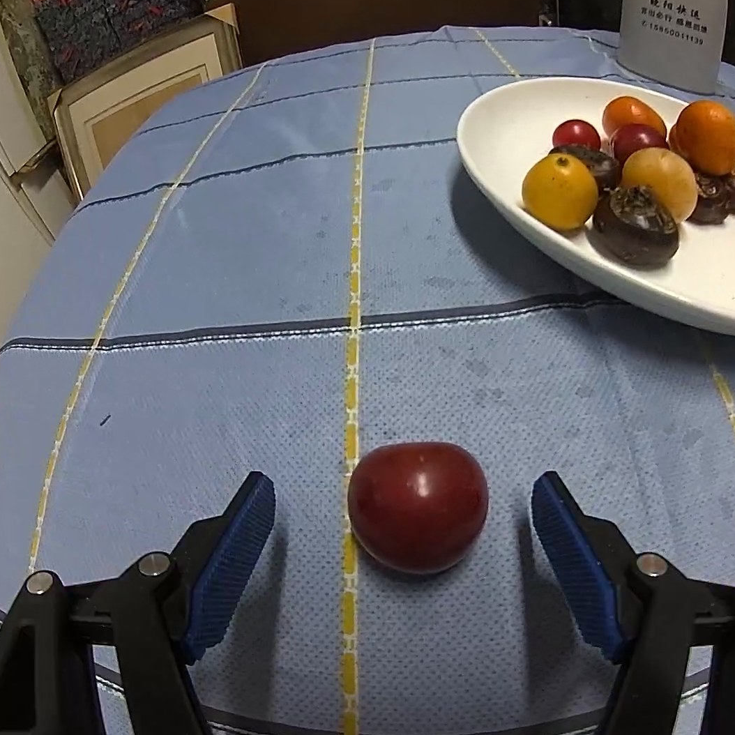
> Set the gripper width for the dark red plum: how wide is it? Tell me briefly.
About 38 mm.
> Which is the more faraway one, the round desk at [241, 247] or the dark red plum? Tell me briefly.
The round desk is deeper.
